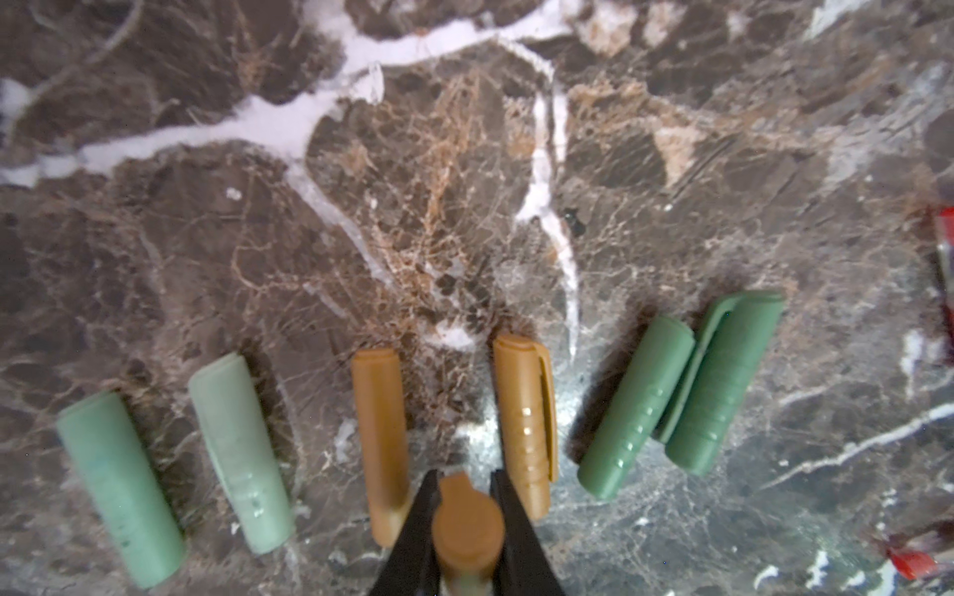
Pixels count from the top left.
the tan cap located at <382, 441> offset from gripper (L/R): left: 2.2 cm
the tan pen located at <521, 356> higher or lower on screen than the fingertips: higher
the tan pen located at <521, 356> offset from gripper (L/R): right: 1.5 cm
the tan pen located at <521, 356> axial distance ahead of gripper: 1.2 cm
